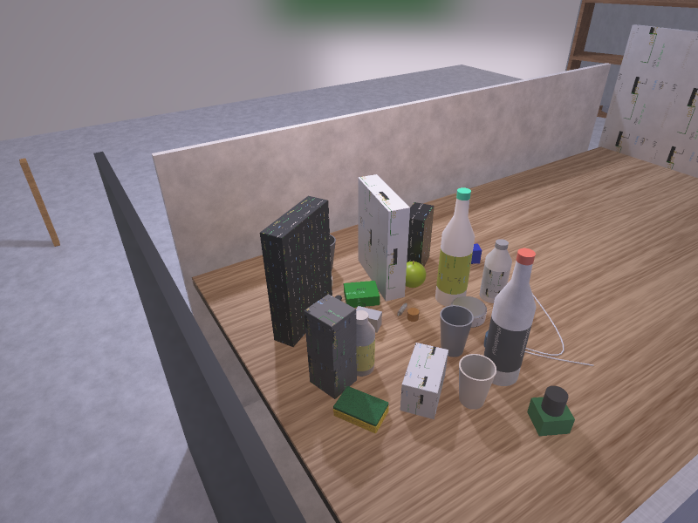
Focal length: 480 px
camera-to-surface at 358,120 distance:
57.2 inches
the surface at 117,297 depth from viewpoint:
92.2 inches
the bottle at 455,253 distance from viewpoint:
43.7 inches
